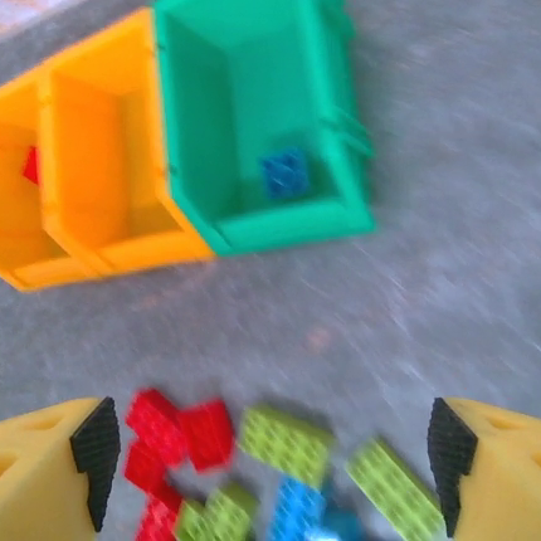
Q: If a hook dragged the red brick located at column 30, row 166 horizontally until it reached the nearer side edge of the picture, would it move left or right?
A: Left.
Q: Would the red brick located at column 30, row 166 survive a crop that discards the right half of the image?
A: Yes.
